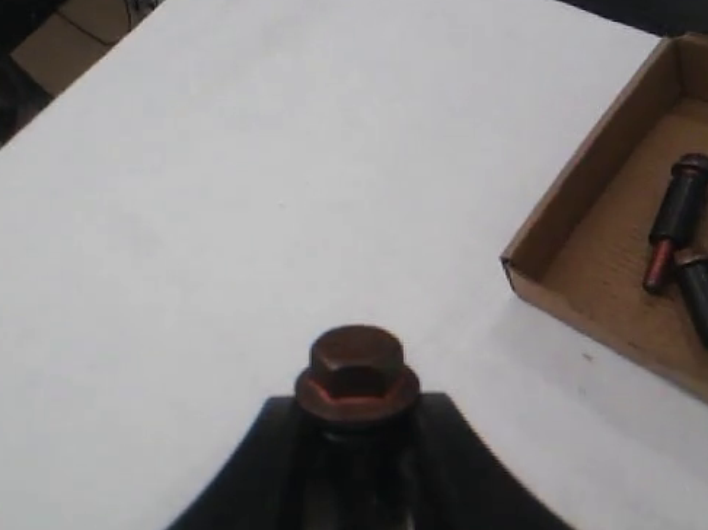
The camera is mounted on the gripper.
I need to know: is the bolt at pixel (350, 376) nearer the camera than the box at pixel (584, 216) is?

yep

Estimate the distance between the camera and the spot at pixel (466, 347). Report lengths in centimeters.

36.9

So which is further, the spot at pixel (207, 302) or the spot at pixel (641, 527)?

spot at pixel (207, 302)

